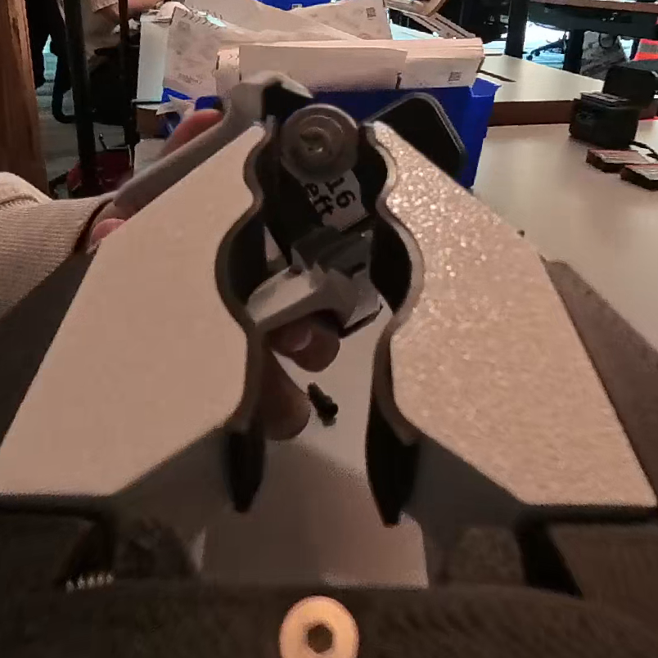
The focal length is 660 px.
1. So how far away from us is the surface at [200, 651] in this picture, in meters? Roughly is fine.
0.06 m
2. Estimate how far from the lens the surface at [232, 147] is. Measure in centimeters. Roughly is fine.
12 cm
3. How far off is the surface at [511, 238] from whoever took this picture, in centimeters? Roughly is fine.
10 cm
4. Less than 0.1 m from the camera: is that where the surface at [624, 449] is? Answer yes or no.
yes
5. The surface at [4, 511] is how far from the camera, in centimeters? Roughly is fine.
7 cm
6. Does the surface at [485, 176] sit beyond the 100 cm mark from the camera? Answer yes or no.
no
